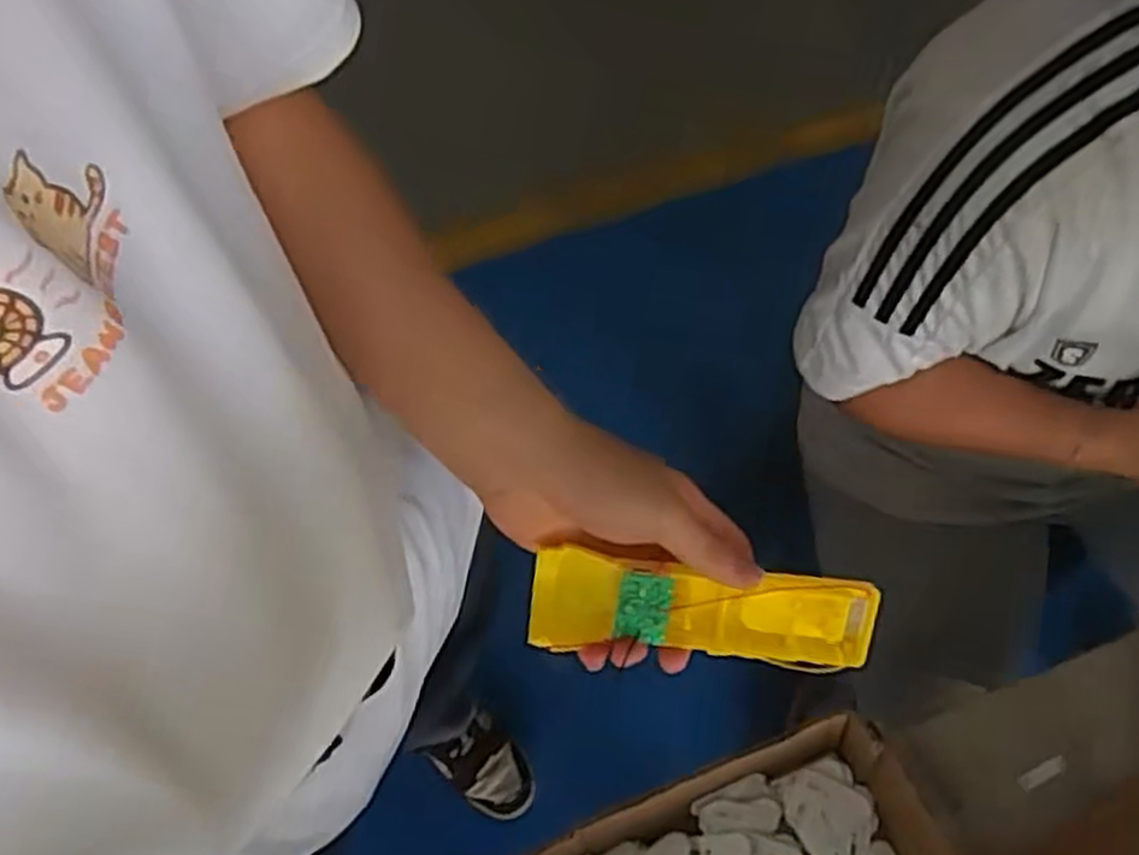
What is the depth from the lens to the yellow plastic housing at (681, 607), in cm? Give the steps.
Opposite edges: (528, 598), (872, 640)
Physical size across the line of sight: about 16.6 cm
Size in pixels = sqrt((872 - 528)^2 + (640 - 598)^2) = 347 px
Focal length: about 930 px
Depth = focal length * physical size / size in pixels = 930 * 16.6 / 347 = 44.5 cm
